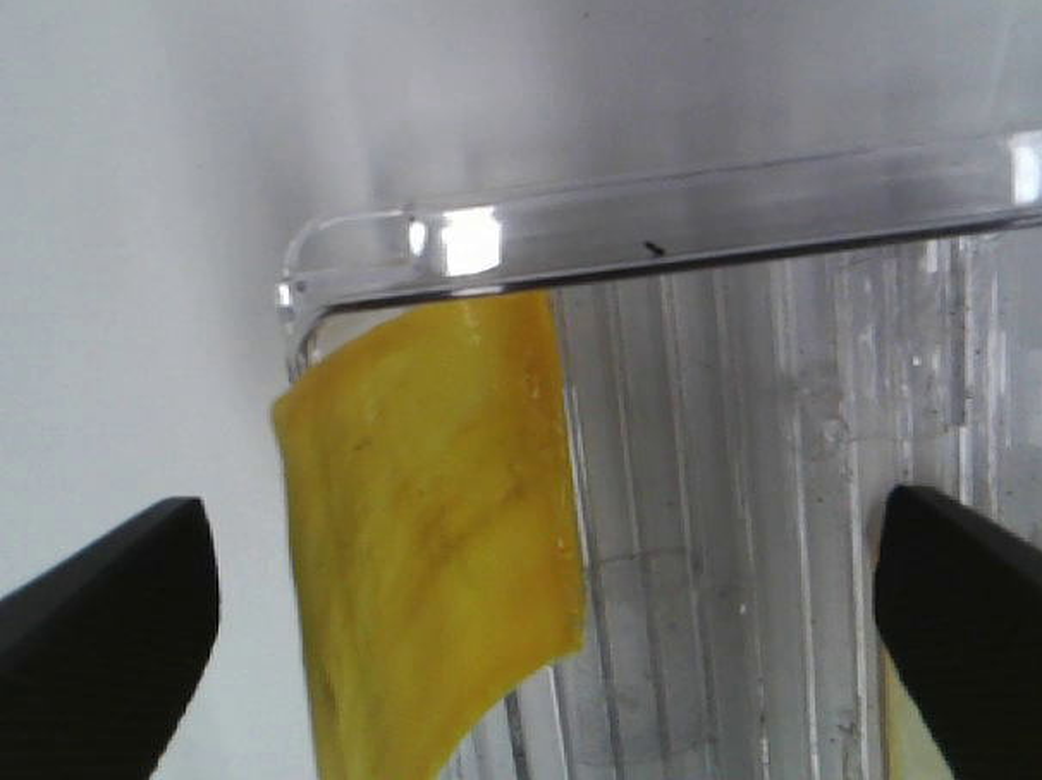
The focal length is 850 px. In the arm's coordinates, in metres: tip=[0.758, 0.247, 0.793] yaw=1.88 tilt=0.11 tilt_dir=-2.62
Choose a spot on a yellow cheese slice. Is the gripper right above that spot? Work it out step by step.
Yellow cheese slice: at (425, 445)
Going straight down, the gripper lands at: (548, 418)
Gap right in the image ≈ -0.022 m
Gap up in the image ≈ 0.000 m
Image right, in the arm's axes = (cos(yaw), sin(yaw)) = (cos(1.88), sin(1.88)) = (-0.304, 0.953)
Image up, in the arm's axes = (-sin(yaw), cos(yaw)) = (-0.953, -0.304)
Move = gap right × image right + gap up × image up = -0.022 × (-0.304, 0.953) + 0.000 × (-0.953, -0.304) = (0.007, -0.021) m
Target = tip + move = (0.758, 0.247) + (0.007, -0.021) = (0.765, 0.226) m
Distance to move = √(0.007² + (-0.021)²) = 0.022 m
Lined up (within 0.02 m)? 0.022 ≥ 0.02, so no
